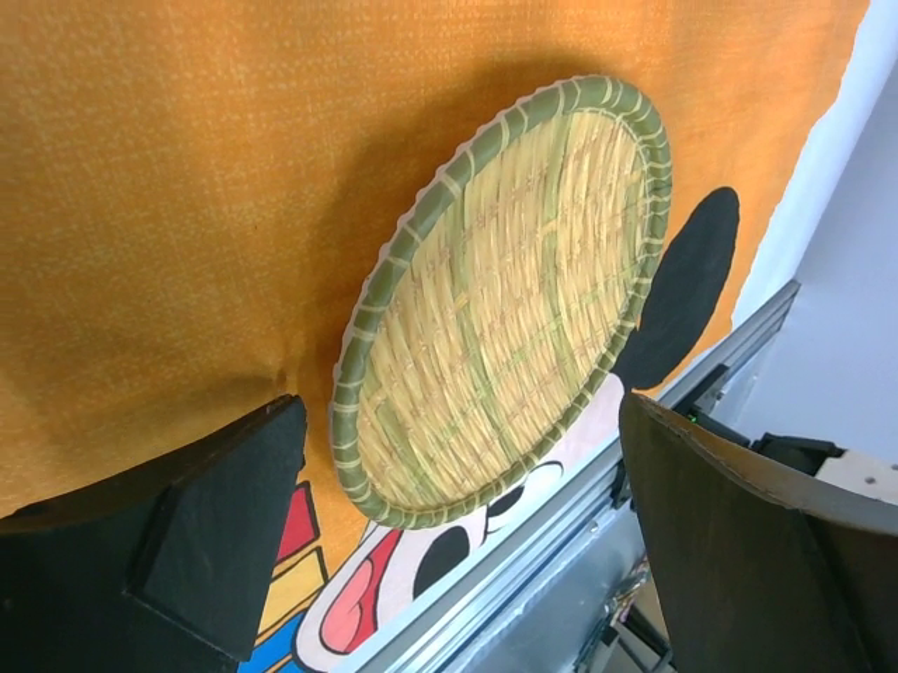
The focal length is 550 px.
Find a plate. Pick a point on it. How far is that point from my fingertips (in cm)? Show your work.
Where the fingertips would meet: pixel (459, 408), depth ≈ 14.9 cm
Plate: pixel (505, 302), depth ≈ 21.0 cm
Forward = object depth - fingertip depth = 21.0 - 14.9 = 6.1 cm
Right of the fingertips ≈ 1.8 cm
Down from the fingertips ≈ -3.3 cm
Straight-line distance = sqrt(forward^2 + right^2 + down^2) = sqrt(6.1^2 + 1.8^2 + (-3.3)^2) = 7.2 cm
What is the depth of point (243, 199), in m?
0.12
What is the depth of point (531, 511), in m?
0.37
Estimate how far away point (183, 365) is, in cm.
13.0
